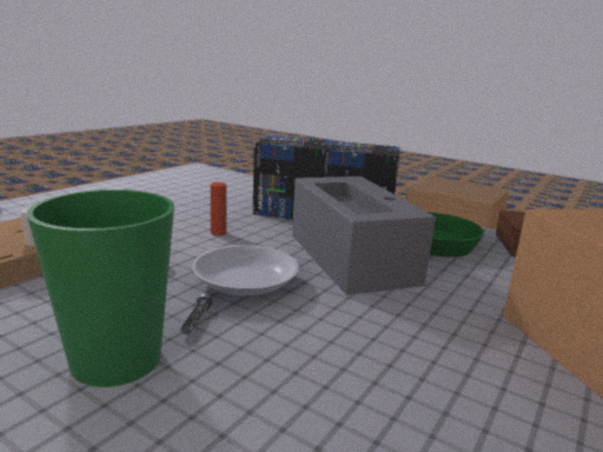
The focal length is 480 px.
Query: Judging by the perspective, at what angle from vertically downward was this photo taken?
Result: Approx. 71 deg.
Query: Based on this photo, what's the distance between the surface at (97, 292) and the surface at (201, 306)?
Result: Approx. 121 millimeters.
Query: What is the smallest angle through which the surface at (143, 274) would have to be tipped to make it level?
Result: Approx. 83 deg.
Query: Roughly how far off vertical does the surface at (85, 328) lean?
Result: Approx. 7 deg.
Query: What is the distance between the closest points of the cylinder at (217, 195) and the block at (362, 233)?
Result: Approx. 77 millimeters.
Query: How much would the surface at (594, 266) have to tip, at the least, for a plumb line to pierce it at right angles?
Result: Approx. 90 deg.
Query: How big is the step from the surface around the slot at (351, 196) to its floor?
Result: Approx. 16 millimeters.
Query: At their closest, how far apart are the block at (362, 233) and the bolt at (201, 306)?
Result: Approx. 119 millimeters.
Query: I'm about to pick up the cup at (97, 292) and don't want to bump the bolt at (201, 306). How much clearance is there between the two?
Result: Approx. 18 millimeters.
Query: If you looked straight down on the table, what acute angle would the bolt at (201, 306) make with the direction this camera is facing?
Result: Approx. 6 deg.
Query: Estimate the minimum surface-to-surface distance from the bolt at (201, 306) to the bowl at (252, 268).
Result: Approx. 9 millimeters.
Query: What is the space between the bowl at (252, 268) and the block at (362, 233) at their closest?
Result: Approx. 34 millimeters.
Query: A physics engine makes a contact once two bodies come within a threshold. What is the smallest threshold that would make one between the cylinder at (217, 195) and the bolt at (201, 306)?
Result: Approx. 164 millimeters.
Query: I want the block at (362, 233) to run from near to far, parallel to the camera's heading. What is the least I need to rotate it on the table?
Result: Approx. 20 deg.
